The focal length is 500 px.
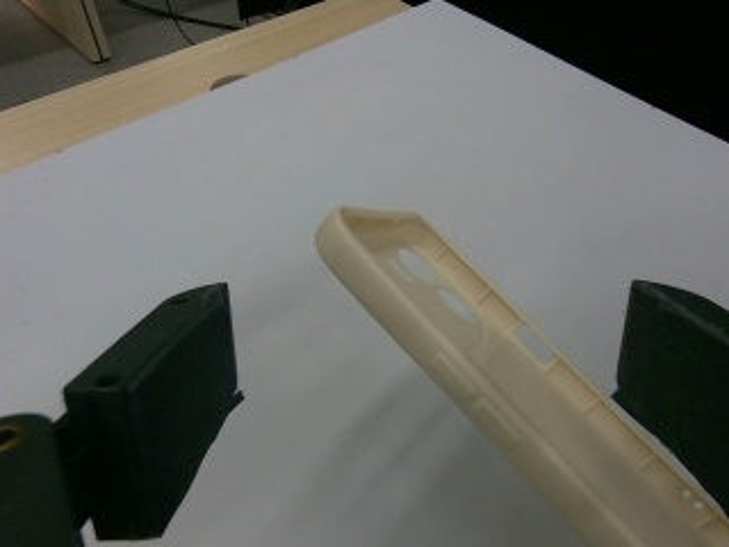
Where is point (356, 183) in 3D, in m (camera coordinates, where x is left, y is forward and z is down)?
(0.005, 0.333, -0.060)

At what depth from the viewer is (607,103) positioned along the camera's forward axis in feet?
1.362

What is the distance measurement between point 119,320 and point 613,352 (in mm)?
263

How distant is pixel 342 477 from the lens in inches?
8.53

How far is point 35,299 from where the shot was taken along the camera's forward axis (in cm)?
26.0

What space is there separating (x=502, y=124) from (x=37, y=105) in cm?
36.0

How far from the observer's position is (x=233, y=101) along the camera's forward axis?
378 mm

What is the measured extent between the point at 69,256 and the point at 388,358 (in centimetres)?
18.4

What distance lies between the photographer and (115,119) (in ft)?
1.268

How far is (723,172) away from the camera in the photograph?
0.370 meters

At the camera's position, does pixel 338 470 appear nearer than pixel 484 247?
Yes

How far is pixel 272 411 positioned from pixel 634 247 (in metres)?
0.249

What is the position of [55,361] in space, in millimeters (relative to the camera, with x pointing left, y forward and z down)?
(146, 240, 42)

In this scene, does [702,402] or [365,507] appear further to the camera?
[365,507]

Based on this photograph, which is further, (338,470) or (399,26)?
(399,26)

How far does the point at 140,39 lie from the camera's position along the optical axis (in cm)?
163.3

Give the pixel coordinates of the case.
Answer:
(477, 365)

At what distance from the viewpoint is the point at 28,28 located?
5.357ft
